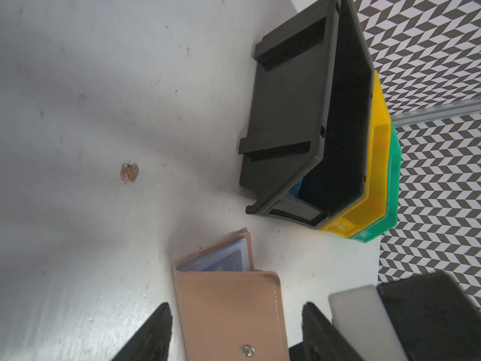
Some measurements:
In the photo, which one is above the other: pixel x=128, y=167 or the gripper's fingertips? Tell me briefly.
In the photo, pixel x=128, y=167 is above the gripper's fingertips.
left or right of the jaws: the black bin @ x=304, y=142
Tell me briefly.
Confirmed: right.
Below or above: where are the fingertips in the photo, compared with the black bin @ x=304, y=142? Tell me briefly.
In the photo, the fingertips are below the black bin @ x=304, y=142.
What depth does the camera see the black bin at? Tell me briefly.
Approximately 0.143 m.
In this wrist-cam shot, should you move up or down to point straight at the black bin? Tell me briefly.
Direction: up.
